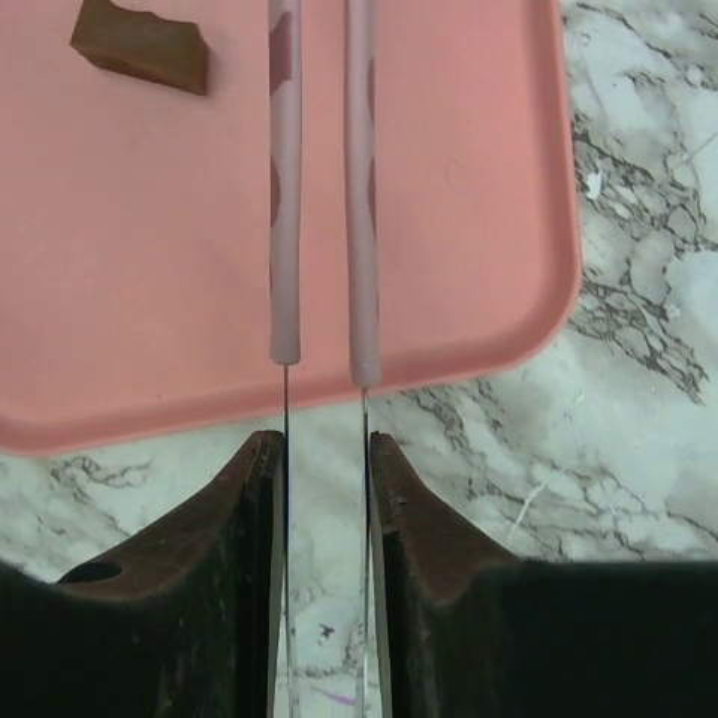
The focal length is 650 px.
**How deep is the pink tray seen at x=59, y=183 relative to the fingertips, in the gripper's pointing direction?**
approx. 97 millimeters

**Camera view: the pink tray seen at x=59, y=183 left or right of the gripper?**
left

